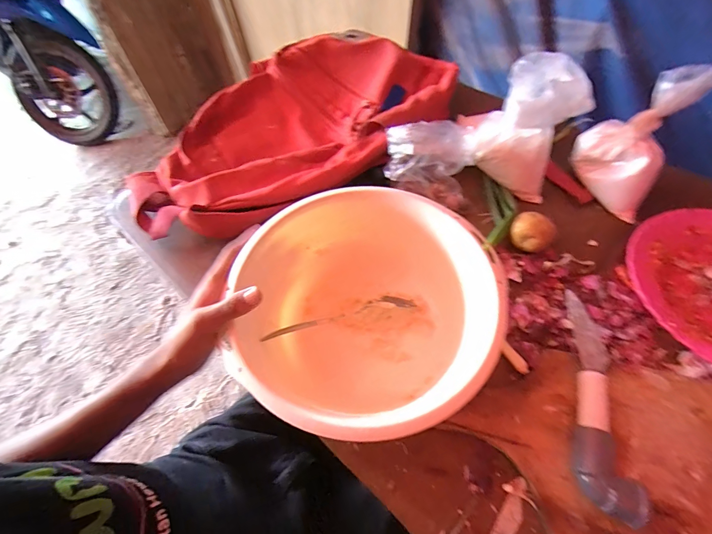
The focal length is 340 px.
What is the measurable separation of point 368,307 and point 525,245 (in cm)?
21.1

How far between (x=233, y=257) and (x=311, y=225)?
93mm

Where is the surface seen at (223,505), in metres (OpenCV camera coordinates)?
(-0.146, 0.263, 0.375)

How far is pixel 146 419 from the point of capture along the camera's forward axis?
1.064 metres

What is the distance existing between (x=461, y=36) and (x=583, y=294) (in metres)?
0.741

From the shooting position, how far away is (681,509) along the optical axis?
275 millimetres

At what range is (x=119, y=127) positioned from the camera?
1900 mm

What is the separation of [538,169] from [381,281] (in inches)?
10.26

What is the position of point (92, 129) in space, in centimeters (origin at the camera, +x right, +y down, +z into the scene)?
(-141.5, -73.7, 182.1)

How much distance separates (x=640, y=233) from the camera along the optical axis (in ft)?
1.331

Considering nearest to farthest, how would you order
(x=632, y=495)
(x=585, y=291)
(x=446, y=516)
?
(x=632, y=495)
(x=446, y=516)
(x=585, y=291)

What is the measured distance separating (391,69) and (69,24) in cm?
185.8

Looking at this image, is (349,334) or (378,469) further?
(349,334)

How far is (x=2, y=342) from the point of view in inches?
49.48

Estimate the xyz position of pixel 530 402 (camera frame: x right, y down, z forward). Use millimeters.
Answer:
(168, 131, 326)

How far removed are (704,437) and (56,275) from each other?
190.6 cm

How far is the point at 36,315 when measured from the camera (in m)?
1.314

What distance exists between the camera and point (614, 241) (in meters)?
0.436

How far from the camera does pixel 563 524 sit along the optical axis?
10.93 inches

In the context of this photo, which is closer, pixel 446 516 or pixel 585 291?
pixel 446 516

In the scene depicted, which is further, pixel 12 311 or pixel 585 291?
pixel 12 311

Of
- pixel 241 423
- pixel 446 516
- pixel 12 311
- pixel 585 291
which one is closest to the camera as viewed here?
pixel 446 516

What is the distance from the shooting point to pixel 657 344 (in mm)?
359
